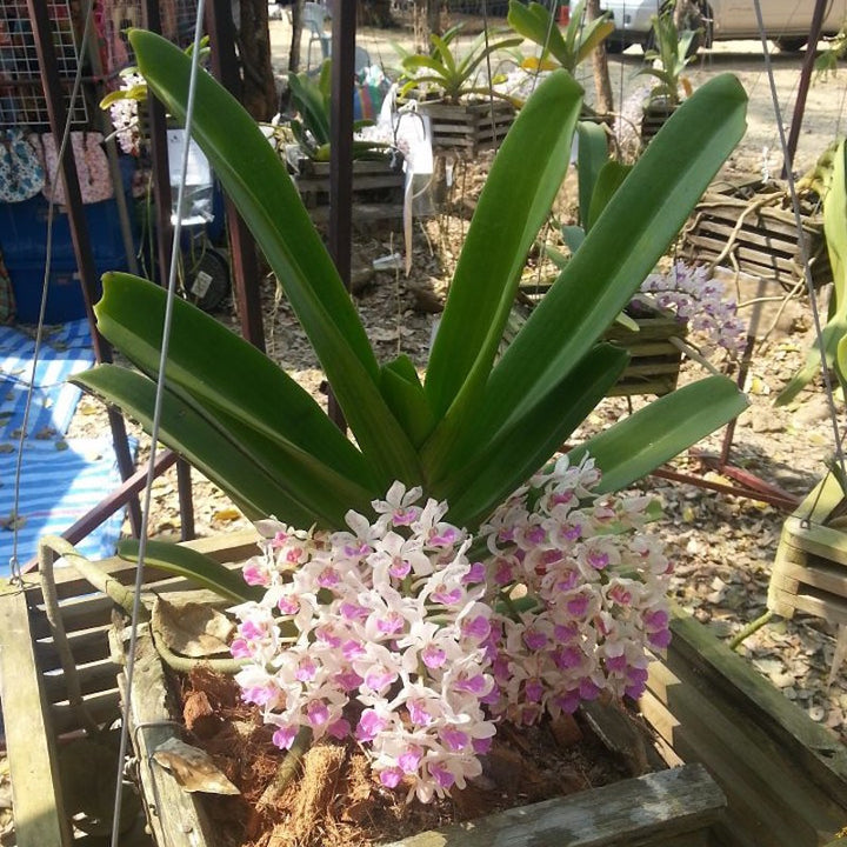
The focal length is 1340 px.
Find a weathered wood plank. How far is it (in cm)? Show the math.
Pixel: (601, 817)
Endpoints: (387, 845), (724, 800)
Apparent span = √((724 − 387)² + (845 − 800)²) = 340 px
Actual span ≈ 19.4 cm
Depth = focal length × actual span / apparent span = 1340 × 19.4 / 340 = 76.5 cm
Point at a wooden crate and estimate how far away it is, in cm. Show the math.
Pixel: (640, 345)
Endpoints: (522, 300), (680, 364)
Apparent span = √((680 − 522)² + (364 − 300)²) = 170 px
Actual span ≈ 18.2 cm
Depth = focal length × actual span / apparent span = 1340 × 18.2 / 170 = 143.5 cm
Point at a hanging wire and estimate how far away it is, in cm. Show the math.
Pixel: (158, 418)
Endpoints: (111, 841), (199, 0)
Apparent span = √((199 − 111)² + (841 − 0)²) = 846 px
Actual span ≈ 43.0 cm
Depth = focal length × actual span / apparent span = 1340 × 43.0 / 846 = 68.1 cm
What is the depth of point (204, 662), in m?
0.887
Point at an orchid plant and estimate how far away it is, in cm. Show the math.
Pixel: (434, 460)
Endpoints: (411, 795), (558, 72)
Apparent span = √((558 − 411)² + (795 − 72)²) = 738 px
Actual span ≈ 44.5 cm
Depth = focal length × actual span / apparent span = 1340 × 44.5 / 738 = 80.8 cm
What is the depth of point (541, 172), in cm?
82.6
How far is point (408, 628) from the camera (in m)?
0.755
